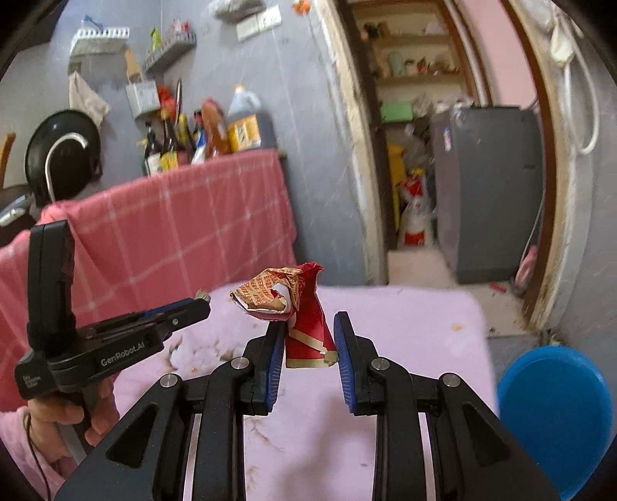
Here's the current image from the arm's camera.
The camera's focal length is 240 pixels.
Input: The point at (176, 393) is it farther from camera than the point at (160, 122)? True or false?
Output: false
Input: In terms of distance from the camera, does the point at (297, 64) exceed the point at (482, 288)? True or false?
Output: false
Input: Is the gap between the camera and the point at (164, 133) smaller than 40 inches? True or false?
Output: true
Input: Depth of the point at (139, 380) from the viewer, in inches?
Output: approximately 9 inches
Input: how about the point at (110, 266), is it farther than 5 inches from the camera
True or false?
Output: true
Input: Estimate how far the point at (297, 64) lies from the point at (176, 393) in the physical scene. Answer in inches.
Output: approximately 31 inches
